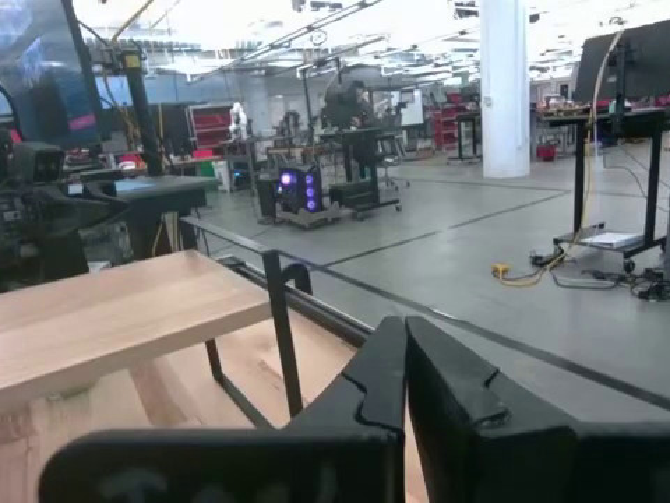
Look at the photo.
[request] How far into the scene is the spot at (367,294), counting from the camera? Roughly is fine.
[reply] Roughly 290 cm from the viewpoint.
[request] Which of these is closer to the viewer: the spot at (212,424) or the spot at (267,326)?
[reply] The spot at (212,424) is in front.
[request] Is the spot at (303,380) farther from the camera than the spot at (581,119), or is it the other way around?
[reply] It would be the spot at (581,119).
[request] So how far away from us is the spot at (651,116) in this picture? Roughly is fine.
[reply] It's 254 cm away.
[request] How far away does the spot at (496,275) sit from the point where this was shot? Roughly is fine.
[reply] Somewhere near 293 cm.
